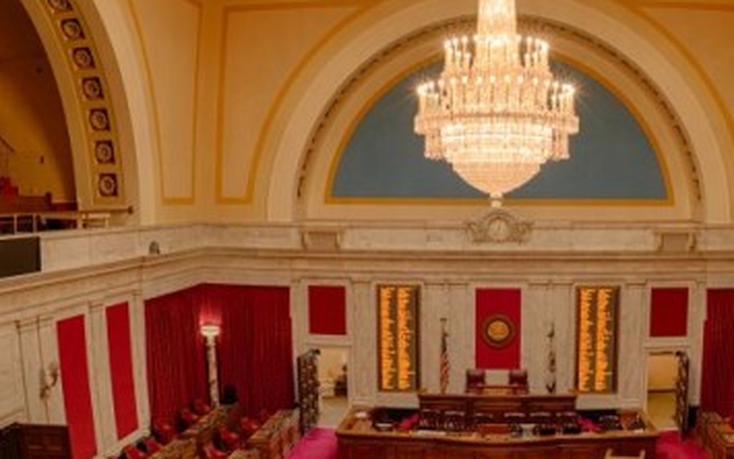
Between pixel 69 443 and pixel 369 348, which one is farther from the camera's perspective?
pixel 369 348

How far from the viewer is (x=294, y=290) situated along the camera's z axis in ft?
45.6

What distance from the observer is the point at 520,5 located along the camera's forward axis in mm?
12584

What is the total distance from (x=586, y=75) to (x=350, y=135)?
5056mm

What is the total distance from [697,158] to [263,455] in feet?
31.7

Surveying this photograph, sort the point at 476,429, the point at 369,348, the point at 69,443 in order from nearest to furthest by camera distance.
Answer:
1. the point at 69,443
2. the point at 476,429
3. the point at 369,348

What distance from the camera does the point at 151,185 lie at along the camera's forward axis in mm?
12404

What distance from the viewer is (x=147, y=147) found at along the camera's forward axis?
12.3 meters

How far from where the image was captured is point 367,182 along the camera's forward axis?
45.9 feet

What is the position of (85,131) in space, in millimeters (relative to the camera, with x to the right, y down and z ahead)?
(-4504, -1658, 12111)

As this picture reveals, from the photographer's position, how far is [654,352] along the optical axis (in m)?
12.6

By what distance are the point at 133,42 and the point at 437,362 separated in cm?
797

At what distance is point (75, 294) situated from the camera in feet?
36.0

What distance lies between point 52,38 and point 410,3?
605 cm

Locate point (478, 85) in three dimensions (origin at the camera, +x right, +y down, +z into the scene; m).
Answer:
(1.27, -1.57, 7.09)

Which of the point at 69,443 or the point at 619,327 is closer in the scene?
the point at 69,443

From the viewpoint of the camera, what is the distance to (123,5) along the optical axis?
1137 cm

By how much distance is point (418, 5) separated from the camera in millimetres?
12882

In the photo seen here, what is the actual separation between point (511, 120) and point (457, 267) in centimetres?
641

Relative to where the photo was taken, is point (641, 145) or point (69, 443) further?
point (641, 145)

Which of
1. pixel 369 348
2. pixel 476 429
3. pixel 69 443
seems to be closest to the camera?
pixel 69 443

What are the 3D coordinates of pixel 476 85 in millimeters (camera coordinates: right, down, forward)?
(1246, -1576, 7102)

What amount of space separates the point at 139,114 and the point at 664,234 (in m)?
9.85
